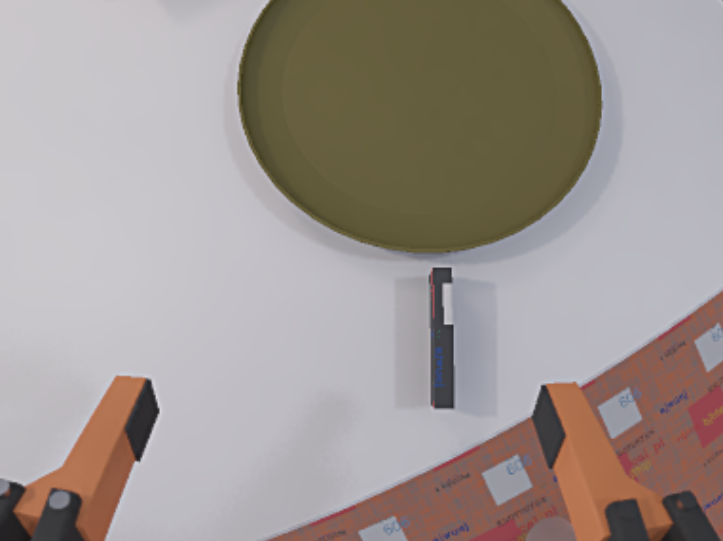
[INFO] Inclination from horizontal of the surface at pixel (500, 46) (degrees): 0
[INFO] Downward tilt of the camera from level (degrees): 80
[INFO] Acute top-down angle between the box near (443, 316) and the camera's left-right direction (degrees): 89
